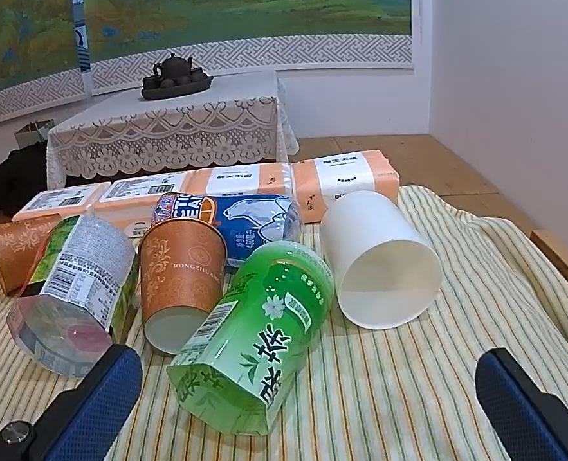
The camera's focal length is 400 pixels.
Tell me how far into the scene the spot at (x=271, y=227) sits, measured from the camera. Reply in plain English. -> In this image, the depth of the spot at (x=271, y=227) is roughly 12.1 inches.
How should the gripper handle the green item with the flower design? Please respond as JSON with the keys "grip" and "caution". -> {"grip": "close gently around the middle of the body", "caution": "avoid squeezing hard, as the thin body may deform"}
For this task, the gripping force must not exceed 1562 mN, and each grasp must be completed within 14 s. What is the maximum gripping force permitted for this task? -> The maximum permitted gripping force is 1562 mN.
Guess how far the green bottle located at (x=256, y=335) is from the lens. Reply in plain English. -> The green bottle located at (x=256, y=335) has a depth from the camera of 7.8 inches.
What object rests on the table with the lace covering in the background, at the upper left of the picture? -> It is a dark teapot set on a dark tray.
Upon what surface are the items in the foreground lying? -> A striped cloth.
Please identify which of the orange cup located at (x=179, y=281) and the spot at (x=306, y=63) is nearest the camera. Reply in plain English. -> Looking at the orange cup located at (x=179, y=281) and the spot at (x=306, y=63), what sits nearer the lens is the orange cup located at (x=179, y=281).
